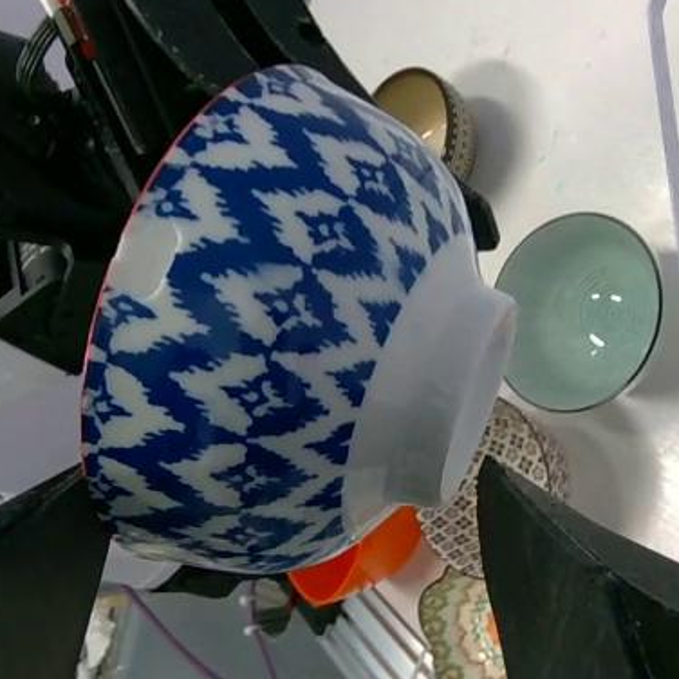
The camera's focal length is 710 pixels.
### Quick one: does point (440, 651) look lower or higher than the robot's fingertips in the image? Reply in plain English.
Point (440, 651) is lower in the image.

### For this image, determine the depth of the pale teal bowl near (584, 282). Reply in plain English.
Approximately 42.7 cm.

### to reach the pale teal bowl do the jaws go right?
yes

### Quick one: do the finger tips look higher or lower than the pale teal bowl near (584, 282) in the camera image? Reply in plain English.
In the camera image, the finger tips appear lower than the pale teal bowl near (584, 282).

